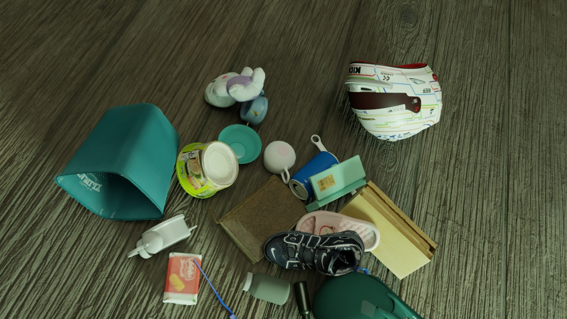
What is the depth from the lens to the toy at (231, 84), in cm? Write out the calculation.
Opposite edges: (204, 95), (265, 76)
Physical span parallel to the image plane ≈ 18.0 cm
Span in the image = √((265 − 204)² + (95 − 76)²) = 64 px
Focal length ≈ 410 px
Depth = focal length × physical span / span in the image = 410 × 18.0 / 64 = 115.3 cm
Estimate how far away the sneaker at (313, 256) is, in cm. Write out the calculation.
Opposite edges: (263, 253), (364, 253)
Physical span parallel to the image plane ≈ 23.8 cm
Span in the image = 364 − 263 = 101 px
Depth = focal length × physical span / span in the image = 410 × 23.8 / 101 = 96.6 cm
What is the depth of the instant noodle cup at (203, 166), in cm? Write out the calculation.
Opposite edges: (175, 169), (238, 169)
Physical span parallel to the image plane ≈ 15.9 cm
Span in the image = 238 − 175 = 63 px
Depth = focal length × physical span / span in the image = 410 × 15.9 / 63 = 103.5 cm
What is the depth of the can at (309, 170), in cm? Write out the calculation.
Opposite edges: (294, 194), (333, 154)
Physical span parallel to the image plane ≈ 15.7 cm
Span in the image = √((333 − 294)² + (194 − 154)²) = 56 px
Depth = focal length × physical span / span in the image = 410 × 15.7 / 56 = 114.9 cm
